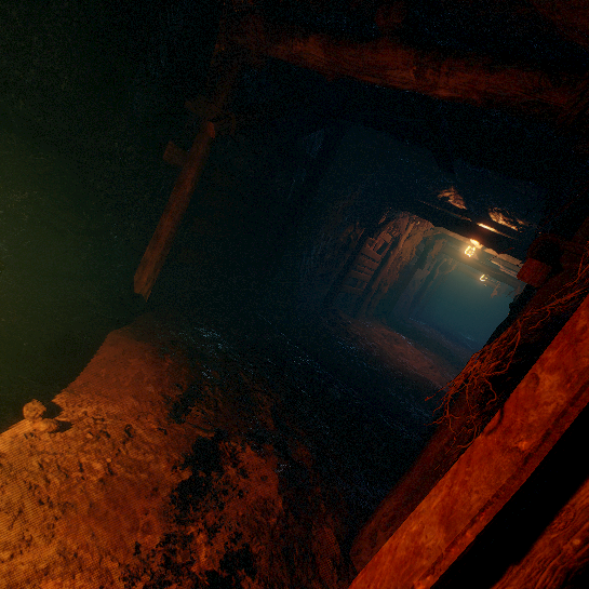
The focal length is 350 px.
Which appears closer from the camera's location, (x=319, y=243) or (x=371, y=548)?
(x=371, y=548)

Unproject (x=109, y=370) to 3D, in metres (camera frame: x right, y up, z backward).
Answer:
(-1.97, -0.80, -3.64)

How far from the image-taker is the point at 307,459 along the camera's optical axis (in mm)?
3664

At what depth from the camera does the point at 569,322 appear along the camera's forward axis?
3.75 feet

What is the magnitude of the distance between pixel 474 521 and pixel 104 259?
5.41m

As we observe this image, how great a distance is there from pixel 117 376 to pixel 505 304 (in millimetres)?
33742

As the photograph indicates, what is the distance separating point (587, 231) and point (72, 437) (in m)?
4.07

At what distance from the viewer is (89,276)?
506 cm

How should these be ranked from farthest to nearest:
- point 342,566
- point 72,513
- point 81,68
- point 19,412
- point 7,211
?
1. point 7,211
2. point 81,68
3. point 342,566
4. point 19,412
5. point 72,513

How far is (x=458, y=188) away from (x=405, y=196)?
1239 millimetres

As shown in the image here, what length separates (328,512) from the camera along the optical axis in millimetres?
3203

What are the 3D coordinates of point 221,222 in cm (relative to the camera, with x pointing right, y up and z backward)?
(-133, 131, -618)

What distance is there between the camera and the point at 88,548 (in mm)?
2121

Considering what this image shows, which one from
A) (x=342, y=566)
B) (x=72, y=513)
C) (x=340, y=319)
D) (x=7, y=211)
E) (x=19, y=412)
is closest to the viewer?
(x=72, y=513)

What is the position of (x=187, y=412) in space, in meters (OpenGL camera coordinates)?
(-1.13, -1.24, -3.64)

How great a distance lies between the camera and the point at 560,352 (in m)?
1.12

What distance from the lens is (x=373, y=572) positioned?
4.53 ft

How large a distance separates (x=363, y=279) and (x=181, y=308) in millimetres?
7295

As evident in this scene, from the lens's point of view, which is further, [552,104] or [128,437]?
[128,437]

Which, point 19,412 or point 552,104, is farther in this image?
point 19,412

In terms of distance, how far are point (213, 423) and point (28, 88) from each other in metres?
3.87

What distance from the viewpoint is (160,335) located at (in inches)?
181

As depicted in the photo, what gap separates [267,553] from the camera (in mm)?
2635
